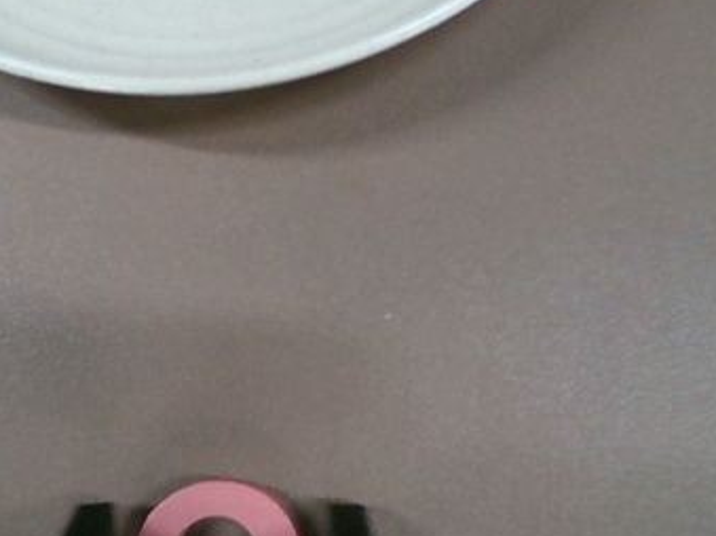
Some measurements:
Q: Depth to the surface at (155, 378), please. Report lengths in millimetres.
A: 166 mm
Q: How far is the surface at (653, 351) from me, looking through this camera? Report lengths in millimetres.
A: 168 mm
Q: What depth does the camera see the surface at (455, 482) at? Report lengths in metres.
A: 0.164 m
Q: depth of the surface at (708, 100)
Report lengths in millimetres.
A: 176 mm
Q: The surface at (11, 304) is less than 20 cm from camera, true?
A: yep
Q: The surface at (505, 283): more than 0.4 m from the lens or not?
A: nope
